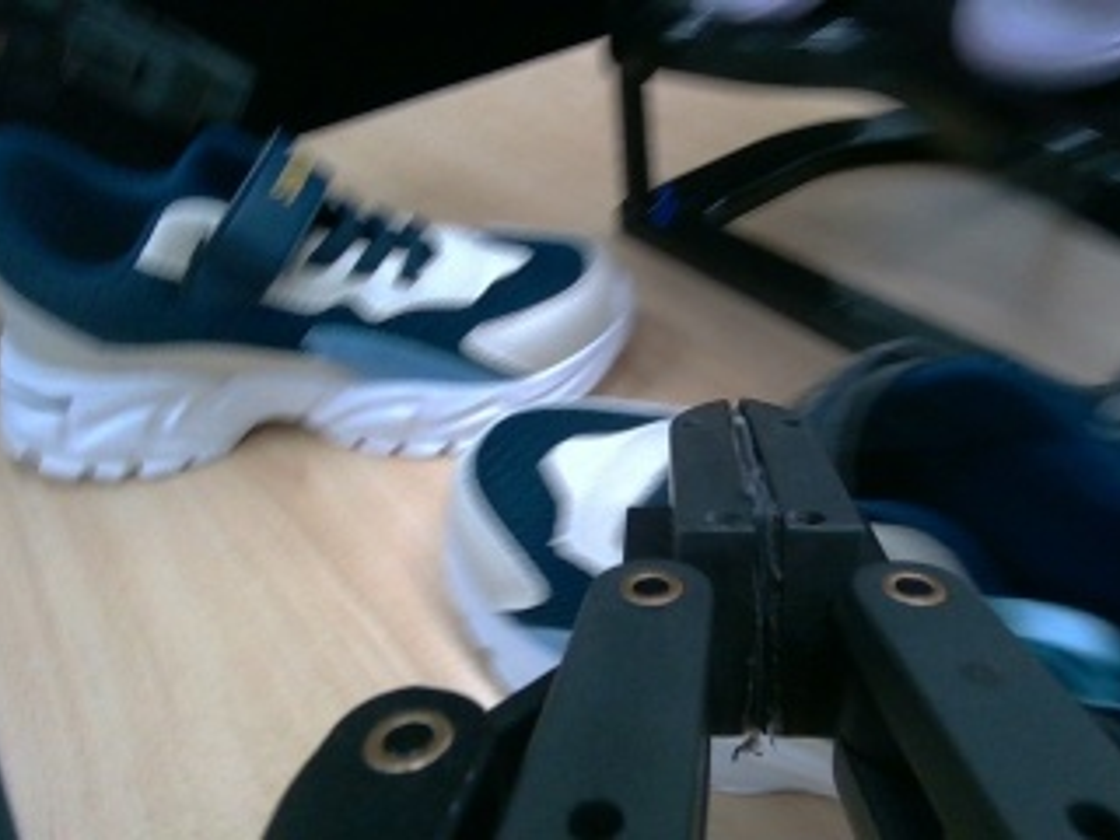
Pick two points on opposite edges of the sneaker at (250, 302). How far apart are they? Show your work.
Real size ≈ 19.8 cm
Edges: (1, 302), (631, 302)
Size in pixels = 631 - 1 = 630 px
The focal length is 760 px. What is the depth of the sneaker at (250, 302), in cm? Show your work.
Depth = focal length * real size / size in pixels = 760 * 19.8 / 630 = 23.9 cm
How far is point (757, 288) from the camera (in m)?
0.32
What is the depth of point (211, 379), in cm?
25.2
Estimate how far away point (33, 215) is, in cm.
22.7
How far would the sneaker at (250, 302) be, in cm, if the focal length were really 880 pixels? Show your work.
Depth = focal length * real size / size in pixels = 880 * 19.8 / 630 = 27.7 cm
